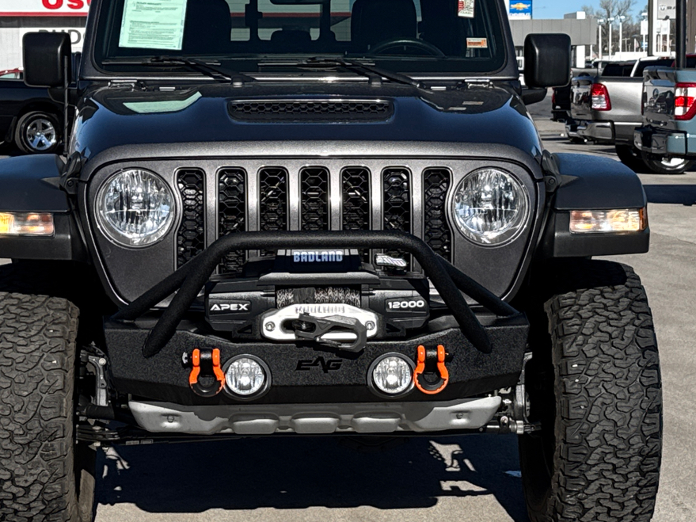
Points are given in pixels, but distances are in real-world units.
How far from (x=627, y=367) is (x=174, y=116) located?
5.20 ft

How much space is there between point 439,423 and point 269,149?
916 mm

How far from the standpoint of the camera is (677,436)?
18.9 ft

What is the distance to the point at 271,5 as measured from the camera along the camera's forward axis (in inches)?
209

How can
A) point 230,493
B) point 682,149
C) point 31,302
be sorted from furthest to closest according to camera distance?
point 682,149 → point 230,493 → point 31,302

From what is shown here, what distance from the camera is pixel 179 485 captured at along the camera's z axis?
16.7ft

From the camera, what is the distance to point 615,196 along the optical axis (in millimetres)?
4198

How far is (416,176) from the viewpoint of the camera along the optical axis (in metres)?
3.89

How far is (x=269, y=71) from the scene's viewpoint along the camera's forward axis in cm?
503

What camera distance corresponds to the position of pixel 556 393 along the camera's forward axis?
4.08 m

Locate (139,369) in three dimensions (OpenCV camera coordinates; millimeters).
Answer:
(-561, 292, 3650)

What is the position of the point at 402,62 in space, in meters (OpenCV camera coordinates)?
(0.21, -0.76, 5.18)

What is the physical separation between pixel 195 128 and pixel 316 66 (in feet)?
3.76

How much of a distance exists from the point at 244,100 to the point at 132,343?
43.0 inches

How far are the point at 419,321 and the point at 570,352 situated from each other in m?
0.59

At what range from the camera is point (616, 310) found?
415 cm

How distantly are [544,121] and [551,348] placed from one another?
115 feet

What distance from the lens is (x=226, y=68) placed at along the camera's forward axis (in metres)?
5.06

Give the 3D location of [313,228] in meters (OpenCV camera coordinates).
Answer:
(-0.10, -0.09, 3.92)

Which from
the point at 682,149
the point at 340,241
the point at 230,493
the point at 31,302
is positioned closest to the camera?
the point at 340,241

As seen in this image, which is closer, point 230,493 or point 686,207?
point 230,493

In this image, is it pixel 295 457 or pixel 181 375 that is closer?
pixel 181 375

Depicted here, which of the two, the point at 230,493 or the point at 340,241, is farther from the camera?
the point at 230,493
